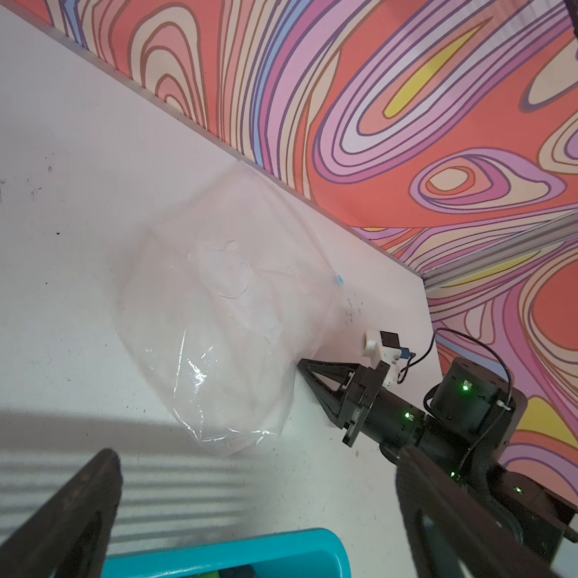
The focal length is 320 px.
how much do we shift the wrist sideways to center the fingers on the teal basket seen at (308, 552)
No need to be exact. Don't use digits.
Right: four centimetres.
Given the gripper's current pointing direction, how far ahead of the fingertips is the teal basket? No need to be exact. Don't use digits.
Eight centimetres.
